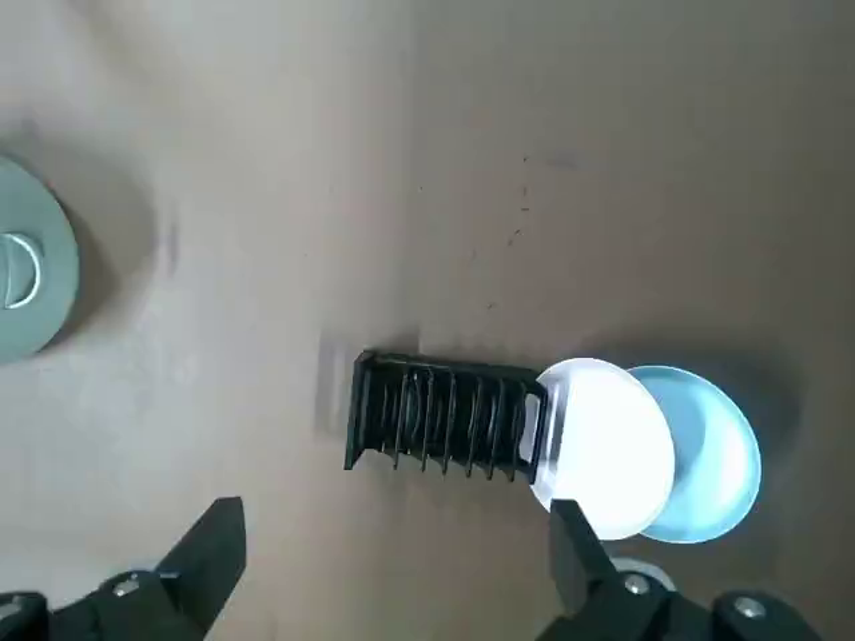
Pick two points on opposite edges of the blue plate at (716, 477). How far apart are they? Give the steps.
Actual size ≈ 16.6 cm
Edges: (691, 373), (705, 539)
Size in pixels = √((705 − 691)² + (539 − 373)²) = 167 px
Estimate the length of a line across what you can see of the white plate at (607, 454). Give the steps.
Actual size ≈ 14.3 cm
Edges: (542, 445), (673, 453)
Size in pixels = √((673 − 542)² + (453 − 445)²) = 131 px
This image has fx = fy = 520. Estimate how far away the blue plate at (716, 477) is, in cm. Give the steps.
Depth = focal length × actual size / size in pixels = 520 × 16.6 / 167 = 51.7 cm
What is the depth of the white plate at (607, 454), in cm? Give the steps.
Depth = focal length × actual size / size in pixels = 520 × 14.3 / 131 = 56.8 cm
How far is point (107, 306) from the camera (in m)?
0.619
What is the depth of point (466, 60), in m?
0.578
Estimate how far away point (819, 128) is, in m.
0.576
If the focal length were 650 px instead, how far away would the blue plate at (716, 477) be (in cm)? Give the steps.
Depth = focal length × actual size / size in pixels = 650 × 16.6 / 167 = 64.6 cm
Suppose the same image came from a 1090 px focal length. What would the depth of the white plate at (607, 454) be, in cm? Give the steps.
Depth = focal length × actual size / size in pixels = 1090 × 14.3 / 131 = 119.0 cm
